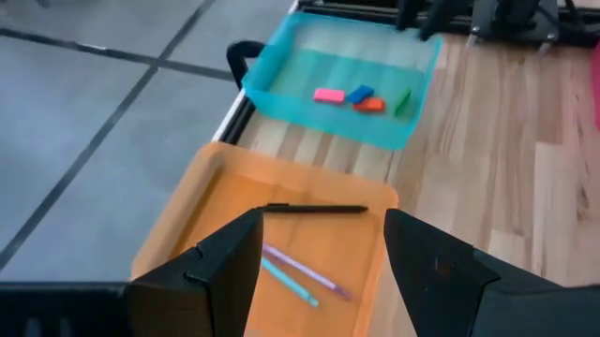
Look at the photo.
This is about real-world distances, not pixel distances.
Prompt: how far point (35, 161) from point (72, 46)
Reply in plain English.
Response: roughly 1.03 meters

Prompt: I'd like the distance from the camera to point (261, 180). Reply in plain English.
Response: Close to 0.44 meters.

Prompt: Does point (72, 46) or point (19, 177) sit farther from the camera? Reply in plain English.
Response: Point (72, 46) lies farther out.

